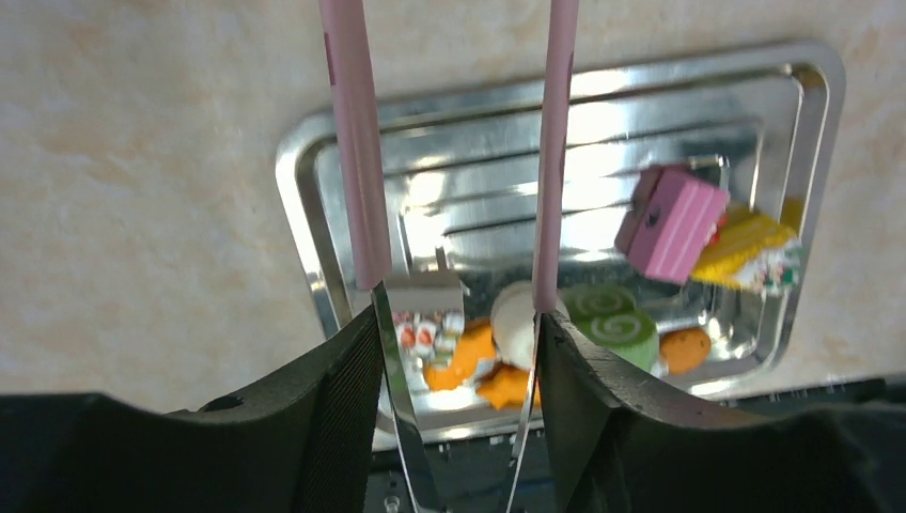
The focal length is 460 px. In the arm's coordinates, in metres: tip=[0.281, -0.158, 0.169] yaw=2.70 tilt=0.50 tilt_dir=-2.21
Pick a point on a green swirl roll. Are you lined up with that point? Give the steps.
Green swirl roll: at (624, 331)
Where the gripper would land: (434, 195)
Gap right in the picture ≈ 0.130 m
Gap up in the picture ≈ -0.095 m
Picture right, in the arm's axes = (cos(yaw), sin(yaw)) = (cos(2.70), sin(2.70)) = (-0.904, 0.427)
Picture up, in the arm's axes = (-sin(yaw), cos(yaw)) = (-0.427, -0.904)
Move = gap right × picture right + gap up × picture up = 0.130 × (-0.904, 0.427) + (-0.095) × (-0.427, -0.904) = (-0.077, 0.141) m
Goal = tip + move = (0.281, -0.158) + (-0.077, 0.141) = (0.204, -0.017) m
Distance to move = √((-0.077)² + 0.141²) = 0.161 m
Lined up (within 0.02 m)? 0.161 ≥ 0.02, so no
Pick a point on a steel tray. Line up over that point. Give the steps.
Steel tray: at (731, 112)
Where the gripper would land: (434, 195)
Gap right in the picture ≈ 0.189 m
Gap up in the picture ≈ 0.050 m
Picture right, in the arm's axes = (cos(yaw), sin(yaw)) = (cos(2.70), sin(2.70)) = (-0.904, 0.427)
Picture up, in the arm's axes = (-sin(yaw), cos(yaw)) = (-0.427, -0.904)
Move = gap right × picture right + gap up × picture up = 0.189 × (-0.904, 0.427) + 0.050 × (-0.427, -0.904) = (-0.192, 0.036) m
Goal = tip + move = (0.281, -0.158) + (-0.192, 0.036) = (0.089, -0.122) m
Distance to move = √((-0.192)² + 0.036²) = 0.195 m
Lined up before the move (within 0.02 m)? 0.195 ≥ 0.02, so no
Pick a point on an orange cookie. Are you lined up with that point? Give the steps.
Orange cookie: at (684, 344)
Where the gripper would land: (434, 195)
Gap right in the picture ≈ 0.191 m
Gap up in the picture ≈ -0.122 m
Picture right, in the arm's axes = (cos(yaw), sin(yaw)) = (cos(2.70), sin(2.70)) = (-0.904, 0.427)
Picture up, in the arm's axes = (-sin(yaw), cos(yaw)) = (-0.427, -0.904)
Move = gap right × picture right + gap up × picture up = 0.191 × (-0.904, 0.427) + (-0.122) × (-0.427, -0.904) = (-0.121, 0.192) m
Goal = tip + move = (0.281, -0.158) + (-0.121, 0.192) = (0.160, 0.034) m
Distance to move = √((-0.121)² + 0.192²) = 0.227 m
Lined up (within 0.02 m)? 0.227 ≥ 0.02, so no
